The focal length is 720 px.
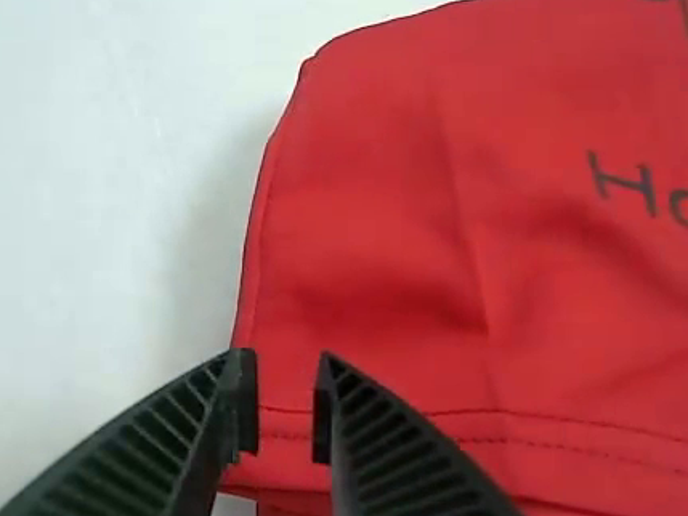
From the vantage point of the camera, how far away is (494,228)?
16.9 cm

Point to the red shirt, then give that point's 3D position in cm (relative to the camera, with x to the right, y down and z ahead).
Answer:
(522,289), at (4.0, 0.7, 16.6)

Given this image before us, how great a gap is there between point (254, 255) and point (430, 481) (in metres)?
0.091

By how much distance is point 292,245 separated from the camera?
17.4cm

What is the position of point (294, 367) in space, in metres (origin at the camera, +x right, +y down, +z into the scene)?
(-0.011, 0.025, 0.165)

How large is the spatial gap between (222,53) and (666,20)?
156 mm

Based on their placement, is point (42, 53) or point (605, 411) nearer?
point (605, 411)

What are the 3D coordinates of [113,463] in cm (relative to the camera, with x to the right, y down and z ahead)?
(-3.1, 2.8, 9.6)

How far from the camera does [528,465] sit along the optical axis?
147 mm

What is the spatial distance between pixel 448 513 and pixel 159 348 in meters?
0.152

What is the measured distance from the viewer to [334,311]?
6.62 inches

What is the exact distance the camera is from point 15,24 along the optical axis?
11.33 inches

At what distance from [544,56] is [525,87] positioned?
0.034 feet

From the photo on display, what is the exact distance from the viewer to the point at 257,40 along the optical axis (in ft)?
0.920

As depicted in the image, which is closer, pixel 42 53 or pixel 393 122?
pixel 393 122

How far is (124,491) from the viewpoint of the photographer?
0.302 feet

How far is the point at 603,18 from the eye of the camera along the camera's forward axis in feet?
0.634

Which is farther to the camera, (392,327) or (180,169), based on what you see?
(180,169)
